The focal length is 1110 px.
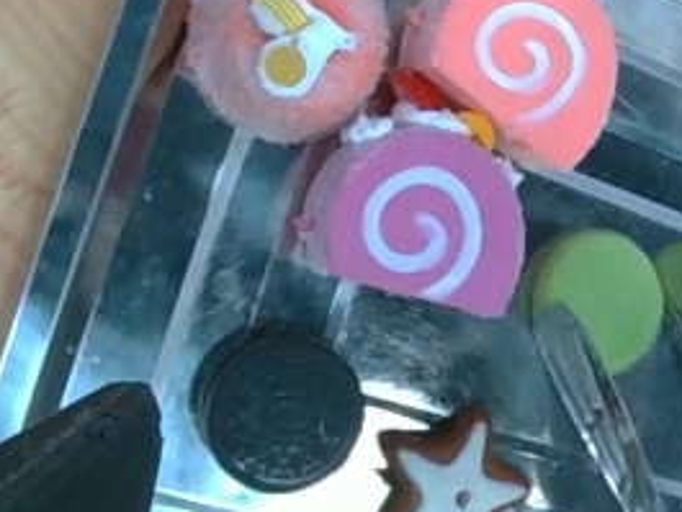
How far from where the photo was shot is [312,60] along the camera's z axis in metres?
0.291

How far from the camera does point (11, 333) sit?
307 mm

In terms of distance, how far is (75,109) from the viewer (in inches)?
12.24

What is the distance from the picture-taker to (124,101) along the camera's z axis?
307mm

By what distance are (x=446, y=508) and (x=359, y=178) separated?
0.109 metres

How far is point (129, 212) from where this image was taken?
0.316 metres

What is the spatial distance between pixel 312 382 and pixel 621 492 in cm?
11.3

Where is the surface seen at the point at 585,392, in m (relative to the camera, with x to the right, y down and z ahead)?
(0.079, 0.044, 0.349)

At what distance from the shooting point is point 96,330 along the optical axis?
31.7 centimetres

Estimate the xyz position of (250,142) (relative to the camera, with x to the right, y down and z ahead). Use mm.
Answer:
(-25, -32, 323)

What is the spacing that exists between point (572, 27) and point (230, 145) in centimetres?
10.2

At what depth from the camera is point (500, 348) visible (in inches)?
13.70

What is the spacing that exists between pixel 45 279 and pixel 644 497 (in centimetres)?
19.9

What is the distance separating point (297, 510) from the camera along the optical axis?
336 mm

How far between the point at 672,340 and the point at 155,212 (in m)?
0.174

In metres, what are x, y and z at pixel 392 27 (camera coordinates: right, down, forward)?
(0.016, -0.067, 0.329)

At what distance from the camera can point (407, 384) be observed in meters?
0.341

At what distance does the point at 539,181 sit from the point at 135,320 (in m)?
0.130
